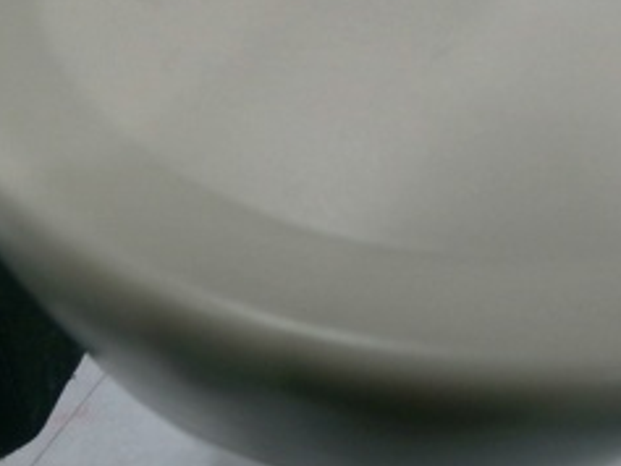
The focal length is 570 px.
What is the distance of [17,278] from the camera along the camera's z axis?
7.6cm

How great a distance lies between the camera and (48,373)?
0.082 meters

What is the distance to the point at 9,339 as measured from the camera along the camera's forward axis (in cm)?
7.5

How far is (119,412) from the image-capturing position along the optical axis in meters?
0.161

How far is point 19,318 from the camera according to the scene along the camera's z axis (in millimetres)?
76

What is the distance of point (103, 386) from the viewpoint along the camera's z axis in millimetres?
165
